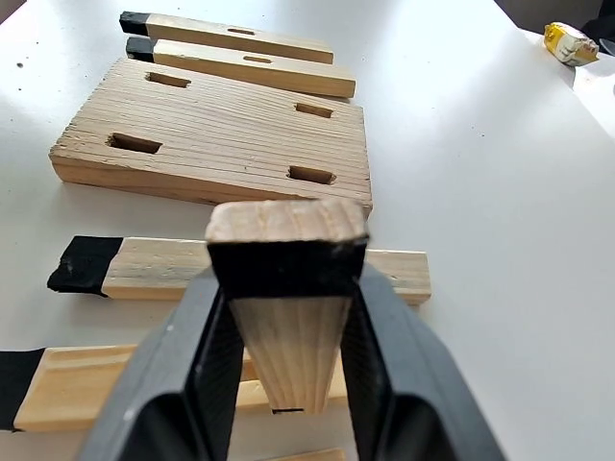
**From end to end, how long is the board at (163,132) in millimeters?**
Approximately 231 mm.

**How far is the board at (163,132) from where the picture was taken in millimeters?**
Roughly 228 mm from the viewpoint.

